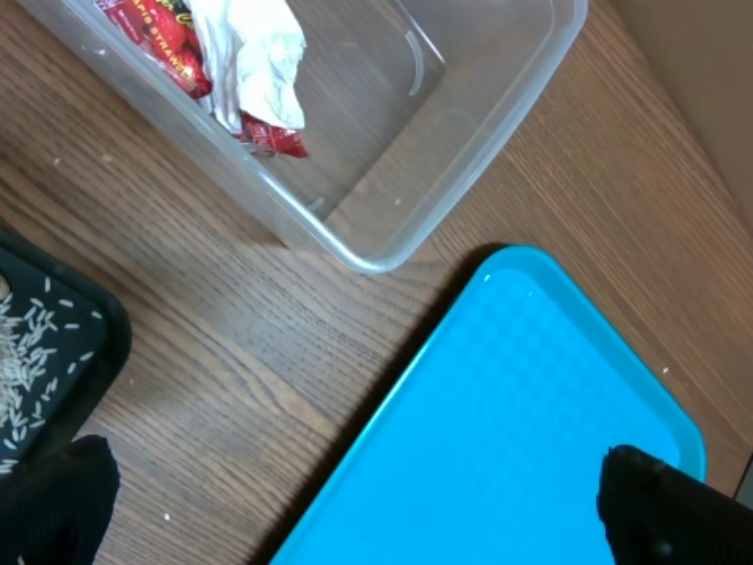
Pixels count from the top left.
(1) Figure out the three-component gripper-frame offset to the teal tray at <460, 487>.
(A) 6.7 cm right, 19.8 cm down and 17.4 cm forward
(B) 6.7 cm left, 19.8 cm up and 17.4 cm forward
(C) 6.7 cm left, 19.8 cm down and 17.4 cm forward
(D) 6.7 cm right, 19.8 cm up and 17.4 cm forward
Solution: (A)
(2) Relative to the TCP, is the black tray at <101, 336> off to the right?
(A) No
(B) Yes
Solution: (A)
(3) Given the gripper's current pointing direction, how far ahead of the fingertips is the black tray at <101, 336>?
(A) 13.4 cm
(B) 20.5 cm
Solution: (A)
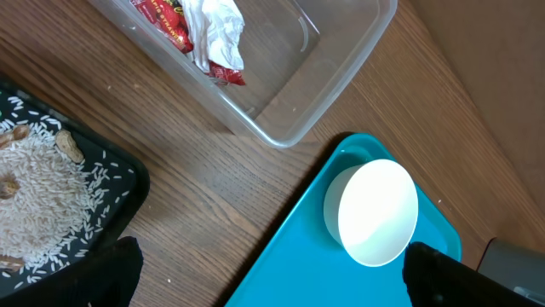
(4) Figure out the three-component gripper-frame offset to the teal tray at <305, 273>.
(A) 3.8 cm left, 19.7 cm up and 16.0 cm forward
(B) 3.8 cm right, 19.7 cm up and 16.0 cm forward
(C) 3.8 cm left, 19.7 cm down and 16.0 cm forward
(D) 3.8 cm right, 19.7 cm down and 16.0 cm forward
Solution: (D)
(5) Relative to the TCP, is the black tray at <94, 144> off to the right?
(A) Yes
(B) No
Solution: (B)
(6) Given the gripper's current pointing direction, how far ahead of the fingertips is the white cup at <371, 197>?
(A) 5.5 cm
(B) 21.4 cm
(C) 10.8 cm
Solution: (B)
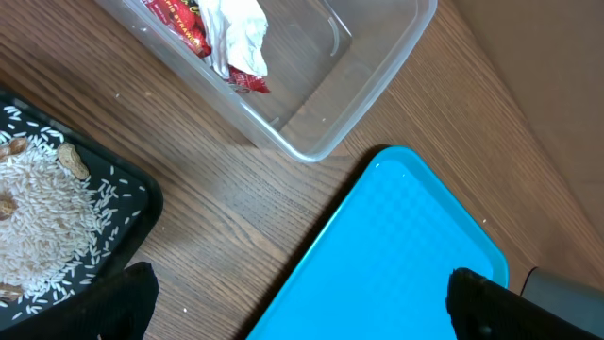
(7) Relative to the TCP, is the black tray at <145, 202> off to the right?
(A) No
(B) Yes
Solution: (A)
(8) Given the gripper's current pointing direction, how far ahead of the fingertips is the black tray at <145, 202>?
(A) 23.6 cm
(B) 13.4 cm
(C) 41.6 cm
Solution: (B)
